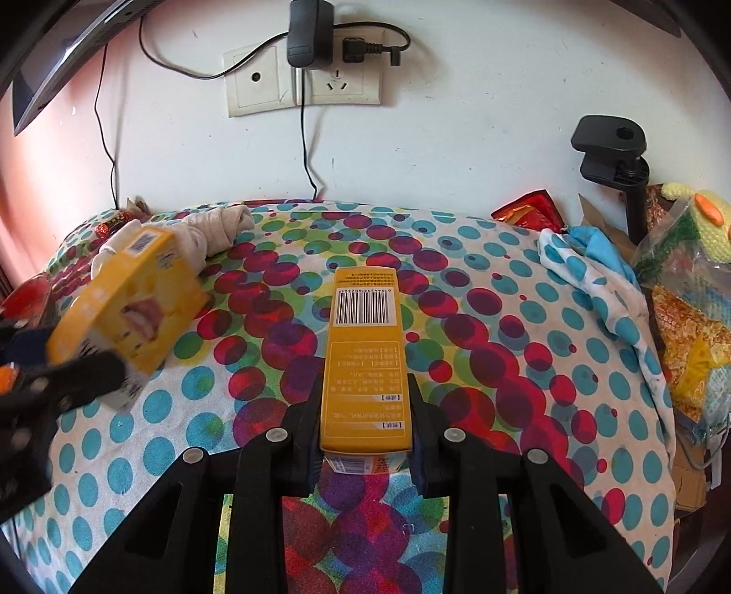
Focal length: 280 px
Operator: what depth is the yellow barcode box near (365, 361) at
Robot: 9cm
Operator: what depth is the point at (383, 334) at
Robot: 10cm
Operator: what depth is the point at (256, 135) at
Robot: 25cm
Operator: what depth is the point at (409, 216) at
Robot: 27cm
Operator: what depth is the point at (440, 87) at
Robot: 19cm
